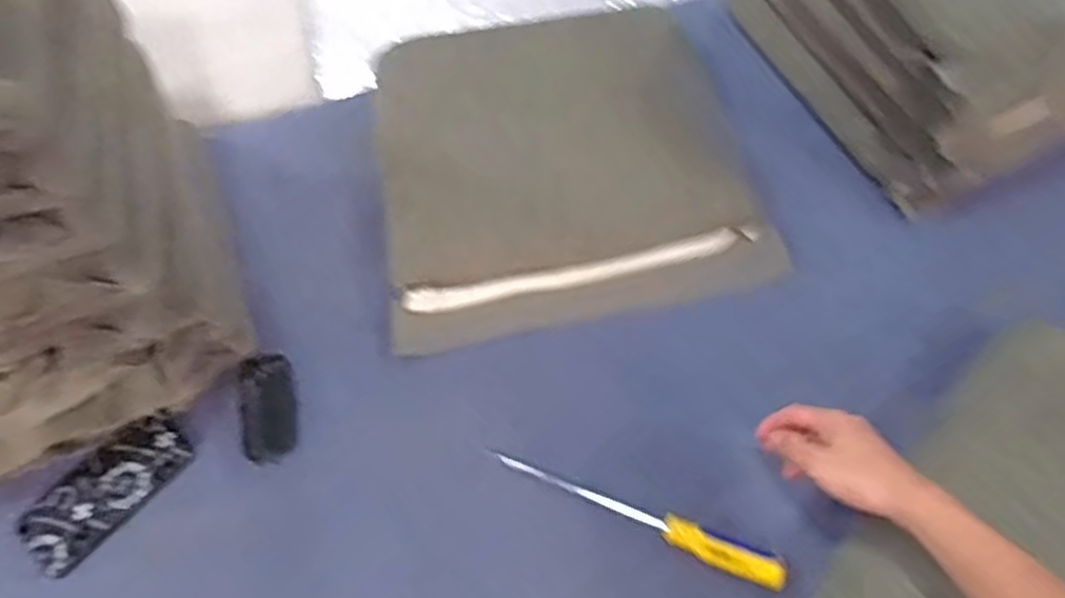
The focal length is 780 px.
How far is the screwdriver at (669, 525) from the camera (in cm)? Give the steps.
Opposite edges: (494, 458), (787, 578)
Physical size parallel to the image plane ≈ 31.3 cm
Apparent size = √((787 − 494)² + (578 − 458)²) = 317 px
Distance = focal length × physical size ÷ apparent size = 780 × 31.3 ÷ 317 = 77.0 cm
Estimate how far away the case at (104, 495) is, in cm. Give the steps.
Opposite edges: (29, 555), (183, 415)
Physical size parallel to the image plane ≈ 20.9 cm
Apparent size = √((183 − 29)² + (555 − 415)²) = 208 px
Distance = focal length × physical size ÷ apparent size = 780 × 20.9 ÷ 208 = 78.4 cm
